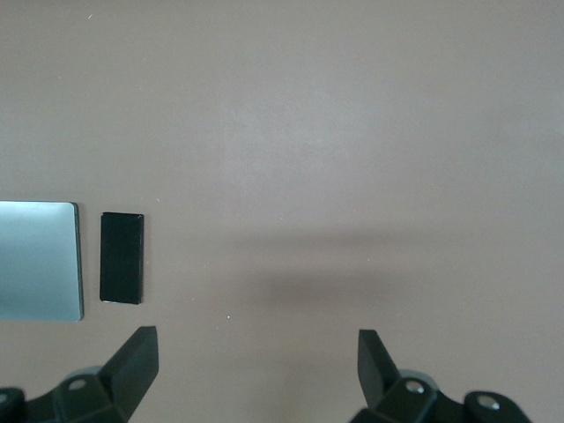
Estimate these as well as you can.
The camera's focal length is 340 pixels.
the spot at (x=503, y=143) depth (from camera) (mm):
535
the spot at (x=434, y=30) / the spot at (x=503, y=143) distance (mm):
207
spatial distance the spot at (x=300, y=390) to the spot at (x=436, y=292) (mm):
291
